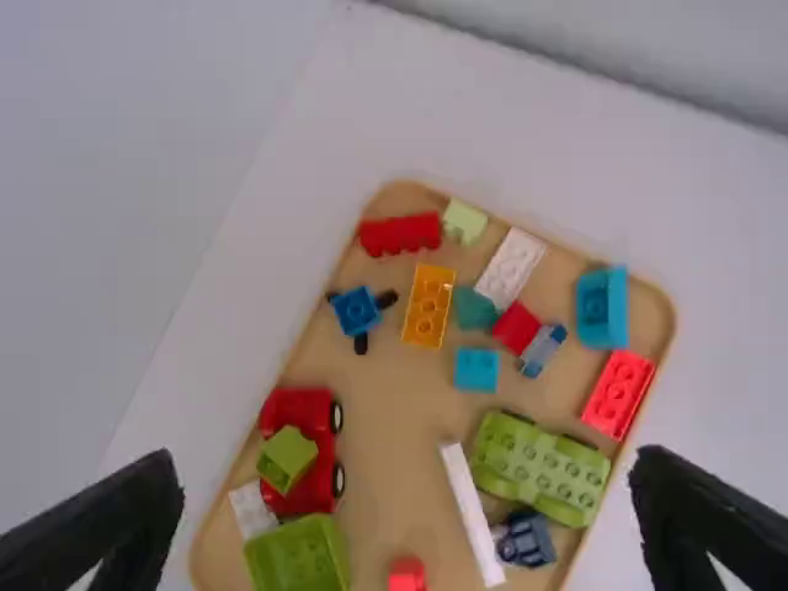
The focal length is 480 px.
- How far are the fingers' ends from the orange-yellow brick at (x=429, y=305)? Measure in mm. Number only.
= 290
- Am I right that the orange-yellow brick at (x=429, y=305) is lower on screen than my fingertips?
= no
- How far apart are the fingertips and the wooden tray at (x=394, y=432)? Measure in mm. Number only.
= 304
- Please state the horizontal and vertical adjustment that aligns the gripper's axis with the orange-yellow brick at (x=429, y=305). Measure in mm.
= 19 to the right; 100 down
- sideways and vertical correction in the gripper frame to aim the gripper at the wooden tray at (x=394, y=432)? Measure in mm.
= 9 to the left; 195 down
